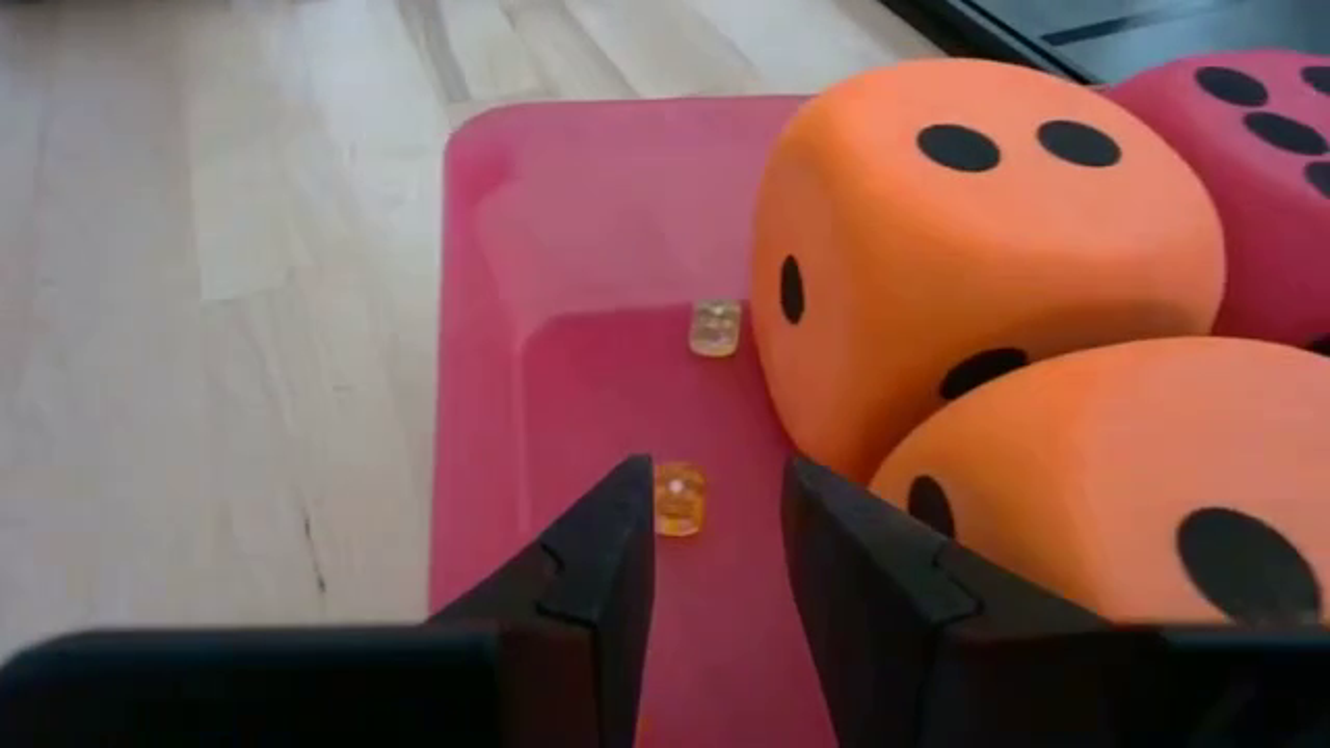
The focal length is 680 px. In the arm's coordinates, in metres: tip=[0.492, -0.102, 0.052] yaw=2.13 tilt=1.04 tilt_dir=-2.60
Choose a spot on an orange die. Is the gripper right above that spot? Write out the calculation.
Orange die: at (986, 231)
Going straight down, the gripper lands at: (697, 620)
Gap right in the image ≈ 0.046 m
Gap up in the image ≈ 0.042 m
Image right, in the arm's axes = (cos(yaw), sin(yaw)) = (cos(2.13), sin(2.13)) = (-0.531, 0.848)
Image up, in the arm's axes = (-sin(yaw), cos(yaw)) = (-0.848, -0.531)
Move = gap right · image right + gap up · image up = 0.046 · (-0.531, 0.848) + 0.042 · (-0.848, -0.531) = (-0.060, 0.017) m
Target = tip + move = (0.492, -0.102) + (-0.060, 0.017) = (0.432, -0.085) m
Length of the move = √((-0.060)² + 0.017²) = 0.062 m
Lined up (within 0.02 m)? 0.062 ≥ 0.02, so no
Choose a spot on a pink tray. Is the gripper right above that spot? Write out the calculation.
Pink tray: at (584, 304)
Going straight down, the gripper lands at: (697, 620)
Gap right in the image ≈ -0.033 m
Gap up in the image ≈ 0.098 m
Image right, in the arm's axes = (cos(yaw), sin(yaw)) = (cos(2.13), sin(2.13)) = (-0.531, 0.848)
Image up, in the arm's axes = (-sin(yaw), cos(yaw)) = (-0.848, -0.531)
Move = gap right · image right + gap up · image up = -0.033 · (-0.531, 0.848) + 0.098 · (-0.848, -0.531) = (-0.066, -0.080) m
Target = tip + move = (0.492, -0.102) + (-0.066, -0.080) = (0.426, -0.182) m
Length of the move = √((-0.066)² + (-0.080)²) = 0.104 m
Lined up (within 0.02 m)? 0.104 ≥ 0.02, so no
